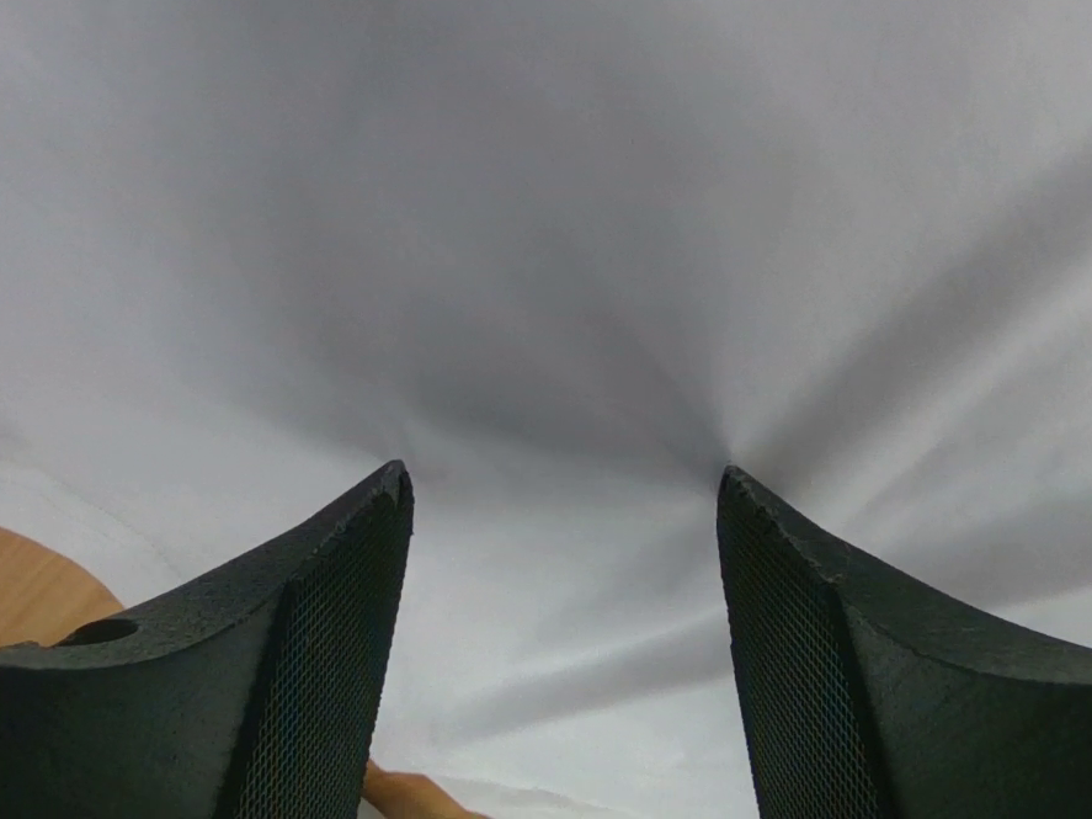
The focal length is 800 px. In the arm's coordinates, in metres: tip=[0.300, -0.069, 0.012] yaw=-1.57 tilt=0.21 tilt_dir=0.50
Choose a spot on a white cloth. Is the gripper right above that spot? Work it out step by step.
White cloth: pixel (580, 213)
Spot straight below the gripper: (565, 463)
Gap right in the picture ≈ 0.002 m
Gap up in the picture ≈ 0.054 m
Picture right, in the arm's axes = (cos(yaw), sin(yaw)) = (cos(-1.57), sin(-1.57)) = (0.001, -1.000)
Picture up, in the arm's axes = (-sin(yaw), cos(yaw)) = (1.000, 0.001)
Move = gap right · picture right + gap up · picture up = 0.002 · (0.001, -1.000) + 0.054 · (1.000, 0.001) = (0.054, -0.002) m
Goal = tip + move = (0.300, -0.069) + (0.054, -0.002) = (0.354, -0.071) m
Distance to move = √(0.054² + (-0.002)²) = 0.054 m
Lined up (within 0.02 m)? 0.054 ≥ 0.02, so no
